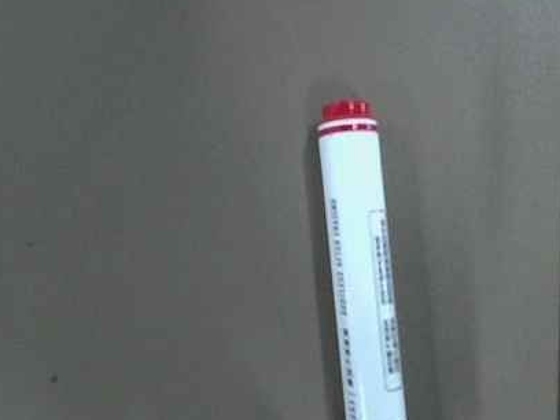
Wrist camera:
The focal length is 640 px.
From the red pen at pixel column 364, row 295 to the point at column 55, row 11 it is 11.5 cm.
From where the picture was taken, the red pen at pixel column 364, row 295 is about 15.9 cm away.
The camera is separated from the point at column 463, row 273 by 17.0 cm.
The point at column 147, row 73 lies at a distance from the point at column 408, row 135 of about 7.4 cm.
